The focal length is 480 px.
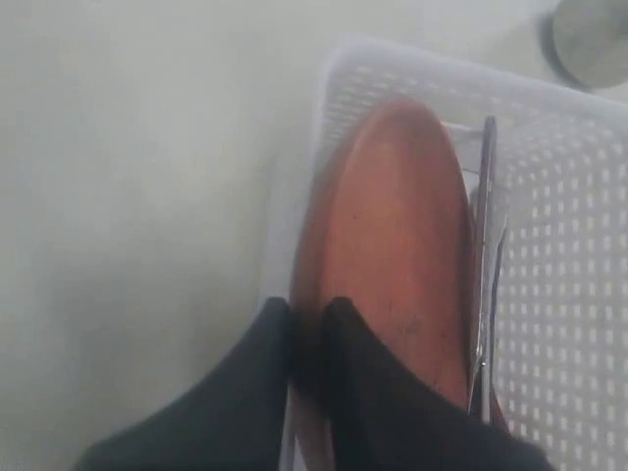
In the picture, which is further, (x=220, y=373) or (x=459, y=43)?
(x=459, y=43)

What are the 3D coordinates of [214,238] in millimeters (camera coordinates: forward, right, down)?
(223, -45, 12)

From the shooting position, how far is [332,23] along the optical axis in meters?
0.262

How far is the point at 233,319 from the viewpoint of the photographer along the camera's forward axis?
0.220 metres

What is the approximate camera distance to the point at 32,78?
0.686 ft

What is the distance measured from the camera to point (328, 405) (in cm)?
10.9

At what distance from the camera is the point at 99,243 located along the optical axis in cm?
20.7

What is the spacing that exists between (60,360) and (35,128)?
97 millimetres

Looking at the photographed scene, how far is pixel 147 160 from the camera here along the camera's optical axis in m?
0.219

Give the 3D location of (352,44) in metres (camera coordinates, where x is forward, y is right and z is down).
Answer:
(0.258, 0.022, -0.090)

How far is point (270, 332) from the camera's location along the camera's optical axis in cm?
9.5

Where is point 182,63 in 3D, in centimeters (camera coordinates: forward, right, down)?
(23.1, -6.2, -7.2)

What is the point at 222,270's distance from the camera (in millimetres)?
222

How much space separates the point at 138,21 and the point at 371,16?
12.3 centimetres

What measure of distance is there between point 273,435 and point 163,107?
18.3cm

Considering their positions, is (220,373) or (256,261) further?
(256,261)

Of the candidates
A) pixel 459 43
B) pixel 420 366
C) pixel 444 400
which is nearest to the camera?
pixel 444 400

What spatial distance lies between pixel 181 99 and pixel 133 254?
0.247 feet

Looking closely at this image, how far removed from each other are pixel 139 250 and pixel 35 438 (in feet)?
0.266

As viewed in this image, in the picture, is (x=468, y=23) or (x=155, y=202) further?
(x=468, y=23)

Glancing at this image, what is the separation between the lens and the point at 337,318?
0.103 meters

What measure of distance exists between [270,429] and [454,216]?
0.531ft

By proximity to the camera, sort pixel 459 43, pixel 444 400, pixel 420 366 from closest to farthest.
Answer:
pixel 444 400 < pixel 420 366 < pixel 459 43
